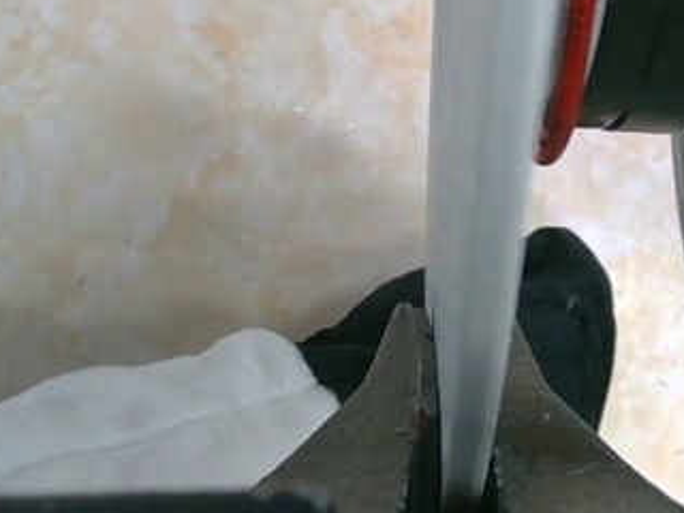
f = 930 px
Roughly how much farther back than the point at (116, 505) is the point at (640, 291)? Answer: 381 mm
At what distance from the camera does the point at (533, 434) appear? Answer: 90 mm
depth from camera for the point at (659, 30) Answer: 120 mm
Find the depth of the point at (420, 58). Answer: 409 mm
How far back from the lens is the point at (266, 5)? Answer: 397 mm
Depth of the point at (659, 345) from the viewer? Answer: 415 mm
